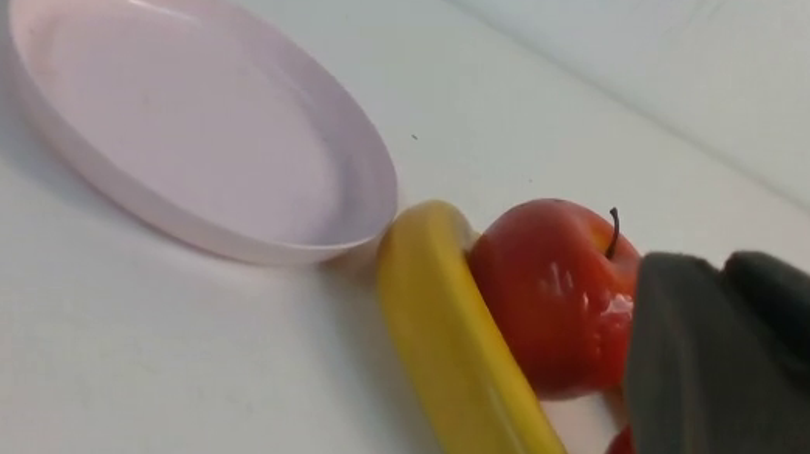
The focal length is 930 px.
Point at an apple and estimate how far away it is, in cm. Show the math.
Position in the image: (554, 292)
Opposite edges: (524, 204), (616, 387)
Size in the image = sqrt((616 - 524)^2 + (387 - 204)^2) = 205 px
Physical size ≈ 7.8 cm
Depth = focal length * physical size / size in the image = 930 * 7.8 / 205 = 35.4 cm
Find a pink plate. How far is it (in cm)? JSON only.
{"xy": [197, 106], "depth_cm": 42.2}
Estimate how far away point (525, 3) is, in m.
0.793
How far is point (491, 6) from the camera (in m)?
0.792
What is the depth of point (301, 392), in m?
0.320
